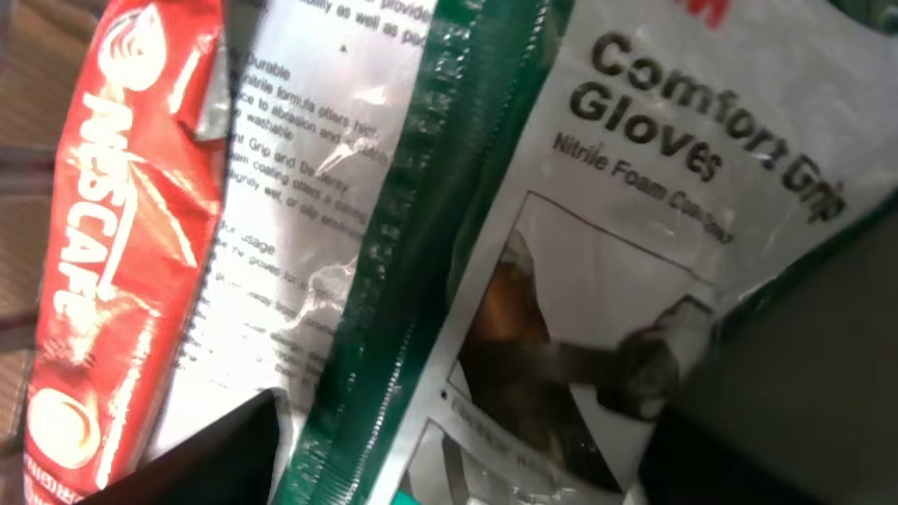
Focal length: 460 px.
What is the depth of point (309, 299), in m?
0.091
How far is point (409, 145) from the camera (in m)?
0.083
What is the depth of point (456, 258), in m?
0.082
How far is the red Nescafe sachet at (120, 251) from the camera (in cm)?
9.1
